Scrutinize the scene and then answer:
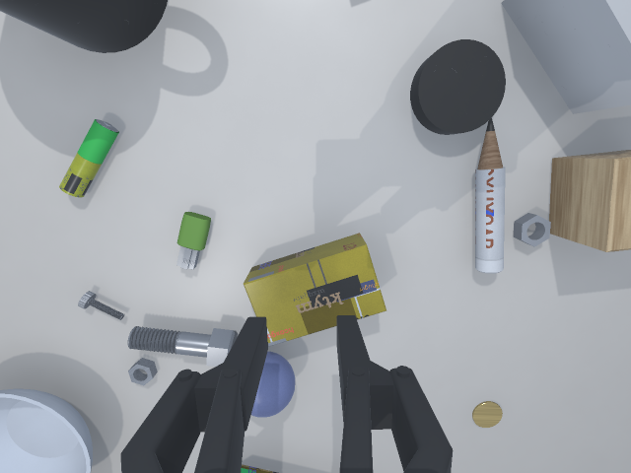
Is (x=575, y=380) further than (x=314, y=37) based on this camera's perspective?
Yes

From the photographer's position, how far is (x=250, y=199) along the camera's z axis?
23.5 centimetres

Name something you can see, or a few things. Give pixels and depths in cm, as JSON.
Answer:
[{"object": "plug", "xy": [192, 238], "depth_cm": 22.8}, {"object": "marker", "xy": [489, 206], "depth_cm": 22.0}, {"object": "ball", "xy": [274, 386], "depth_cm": 22.4}, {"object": "bolt", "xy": [184, 343], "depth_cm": 23.8}, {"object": "cap", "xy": [457, 88], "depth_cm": 20.2}, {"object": "nut", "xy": [140, 375], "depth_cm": 26.1}]

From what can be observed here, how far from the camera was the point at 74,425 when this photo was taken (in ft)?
0.78

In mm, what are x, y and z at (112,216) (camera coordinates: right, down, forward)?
(-138, -14, 237)

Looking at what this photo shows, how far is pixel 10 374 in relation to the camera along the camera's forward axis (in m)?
0.26

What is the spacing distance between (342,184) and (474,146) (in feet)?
0.30

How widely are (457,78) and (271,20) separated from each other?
11.7 centimetres

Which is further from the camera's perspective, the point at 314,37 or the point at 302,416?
the point at 302,416

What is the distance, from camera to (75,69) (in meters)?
0.21

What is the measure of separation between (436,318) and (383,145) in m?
0.13

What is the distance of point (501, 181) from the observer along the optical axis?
0.22 meters

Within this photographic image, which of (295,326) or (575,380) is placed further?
(575,380)

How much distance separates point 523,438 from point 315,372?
0.18 metres

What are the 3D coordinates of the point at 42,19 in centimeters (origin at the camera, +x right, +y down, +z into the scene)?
(-12.6, -10.1, 16.1)

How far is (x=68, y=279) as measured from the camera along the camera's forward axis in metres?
0.25

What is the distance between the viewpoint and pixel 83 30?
0.583 ft

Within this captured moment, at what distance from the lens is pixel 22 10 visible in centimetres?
15.1
